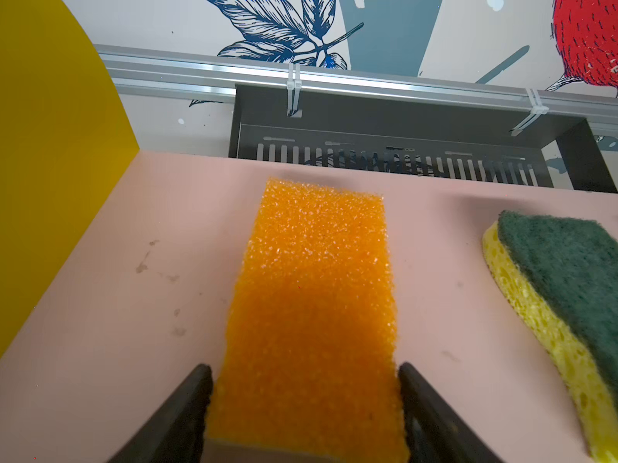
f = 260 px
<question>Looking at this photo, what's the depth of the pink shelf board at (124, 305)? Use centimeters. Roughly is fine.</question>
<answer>12 cm</answer>
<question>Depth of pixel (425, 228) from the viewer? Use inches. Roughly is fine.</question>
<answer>7 in</answer>
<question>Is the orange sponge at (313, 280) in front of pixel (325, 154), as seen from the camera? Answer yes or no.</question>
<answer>Yes</answer>
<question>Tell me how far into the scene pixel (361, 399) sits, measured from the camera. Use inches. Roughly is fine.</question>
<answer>3 in</answer>
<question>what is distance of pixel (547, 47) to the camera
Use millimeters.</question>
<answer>313 mm</answer>
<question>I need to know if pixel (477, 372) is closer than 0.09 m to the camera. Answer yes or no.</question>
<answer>No</answer>
